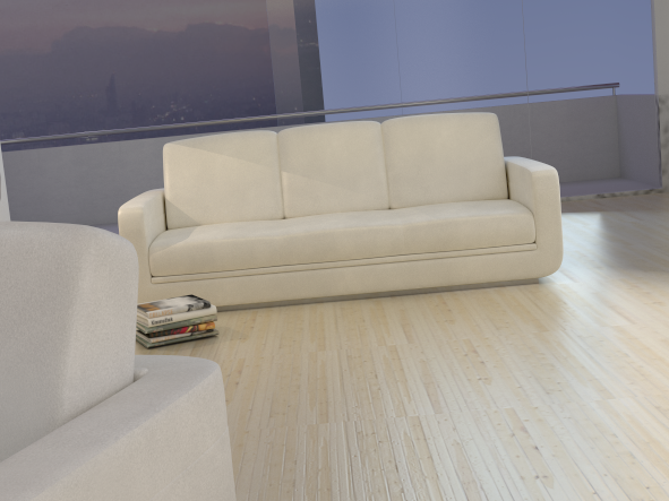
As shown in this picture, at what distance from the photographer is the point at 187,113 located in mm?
13639

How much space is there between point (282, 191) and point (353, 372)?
6.45ft

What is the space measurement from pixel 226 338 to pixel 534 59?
4.50 metres

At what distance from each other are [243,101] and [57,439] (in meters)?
13.1

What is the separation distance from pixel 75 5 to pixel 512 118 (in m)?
6.78

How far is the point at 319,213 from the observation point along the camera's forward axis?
543 centimetres

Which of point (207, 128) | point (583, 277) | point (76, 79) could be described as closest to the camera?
point (583, 277)

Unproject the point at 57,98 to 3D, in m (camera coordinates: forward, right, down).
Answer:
(12.38, -3.46, -1.89)

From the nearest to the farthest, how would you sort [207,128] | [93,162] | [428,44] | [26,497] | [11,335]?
1. [26,497]
2. [11,335]
3. [428,44]
4. [93,162]
5. [207,128]

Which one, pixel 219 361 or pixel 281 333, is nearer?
pixel 219 361

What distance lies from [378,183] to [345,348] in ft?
5.25

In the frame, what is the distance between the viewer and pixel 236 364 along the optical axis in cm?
395

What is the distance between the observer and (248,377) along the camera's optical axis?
12.3 ft

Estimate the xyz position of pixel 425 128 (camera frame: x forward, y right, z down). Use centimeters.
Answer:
(549, 49, -67)

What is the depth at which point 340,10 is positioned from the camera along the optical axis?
784 centimetres

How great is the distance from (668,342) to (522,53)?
4584mm

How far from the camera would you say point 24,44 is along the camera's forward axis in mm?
12058

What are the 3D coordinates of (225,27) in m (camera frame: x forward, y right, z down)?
(13.97, -1.52, -3.13)

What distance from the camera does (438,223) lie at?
16.1 feet

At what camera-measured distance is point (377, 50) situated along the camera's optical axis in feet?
25.9

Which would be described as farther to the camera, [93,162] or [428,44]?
[93,162]

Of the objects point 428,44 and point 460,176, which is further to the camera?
point 428,44

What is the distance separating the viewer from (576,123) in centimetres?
801
